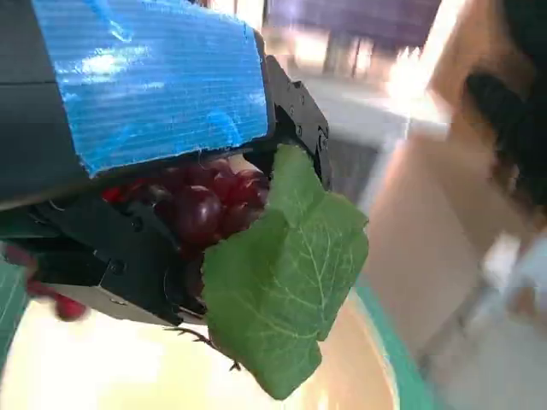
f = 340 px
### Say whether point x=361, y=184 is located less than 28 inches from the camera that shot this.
No.

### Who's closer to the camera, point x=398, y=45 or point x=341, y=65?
point x=398, y=45

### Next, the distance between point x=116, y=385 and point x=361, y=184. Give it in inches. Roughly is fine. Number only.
58

